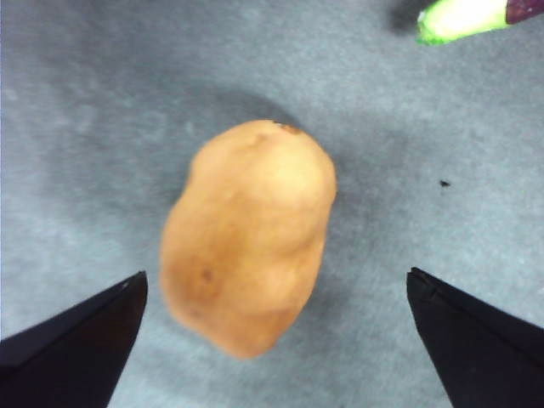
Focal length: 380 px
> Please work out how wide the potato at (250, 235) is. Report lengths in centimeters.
about 6 centimeters
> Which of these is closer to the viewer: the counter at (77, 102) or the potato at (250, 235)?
the potato
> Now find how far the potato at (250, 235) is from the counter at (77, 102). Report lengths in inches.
about 5 inches
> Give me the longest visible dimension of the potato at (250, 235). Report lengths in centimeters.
about 9 centimeters
